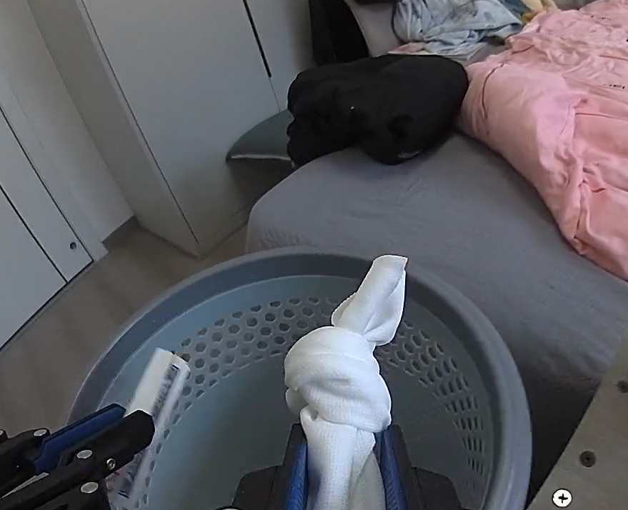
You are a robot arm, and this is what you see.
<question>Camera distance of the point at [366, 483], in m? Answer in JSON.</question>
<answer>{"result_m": 0.105}</answer>
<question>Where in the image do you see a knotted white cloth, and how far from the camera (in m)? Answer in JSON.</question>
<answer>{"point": [339, 370], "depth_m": 0.123}</answer>
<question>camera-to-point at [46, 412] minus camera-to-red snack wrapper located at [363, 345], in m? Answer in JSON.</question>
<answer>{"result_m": null}</answer>
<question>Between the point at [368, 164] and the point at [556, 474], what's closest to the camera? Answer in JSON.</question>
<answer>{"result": "point at [556, 474]"}</answer>
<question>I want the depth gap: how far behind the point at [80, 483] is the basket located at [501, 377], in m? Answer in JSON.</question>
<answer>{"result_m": 0.050}</answer>
